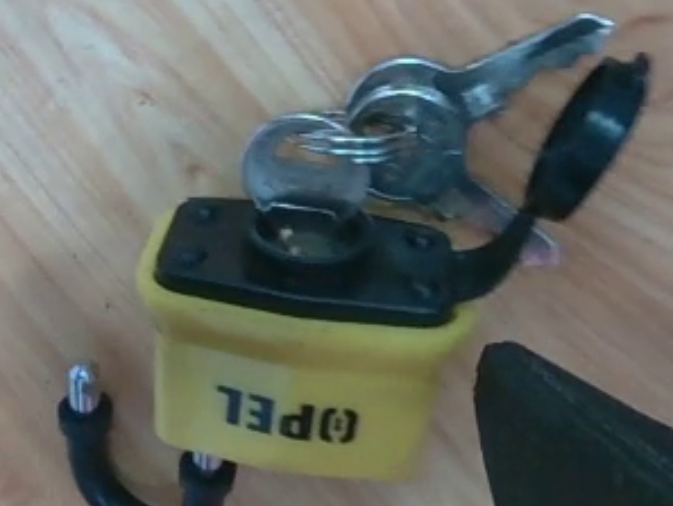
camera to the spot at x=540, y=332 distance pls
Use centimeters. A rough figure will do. 17 cm
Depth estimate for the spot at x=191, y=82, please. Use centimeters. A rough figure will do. 16 cm
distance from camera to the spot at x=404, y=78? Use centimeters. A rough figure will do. 15 cm
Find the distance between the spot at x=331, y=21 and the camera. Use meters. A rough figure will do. 0.15 m
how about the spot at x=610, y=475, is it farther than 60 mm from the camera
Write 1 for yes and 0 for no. 1
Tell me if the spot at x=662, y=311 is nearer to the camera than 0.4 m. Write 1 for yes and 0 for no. 1
